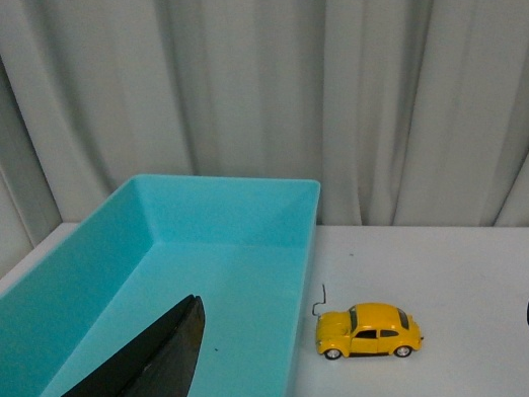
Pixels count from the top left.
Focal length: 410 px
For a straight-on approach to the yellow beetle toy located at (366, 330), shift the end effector 3 cm right and 22 cm down.
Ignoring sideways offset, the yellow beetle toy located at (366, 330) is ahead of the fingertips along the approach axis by 20 cm.
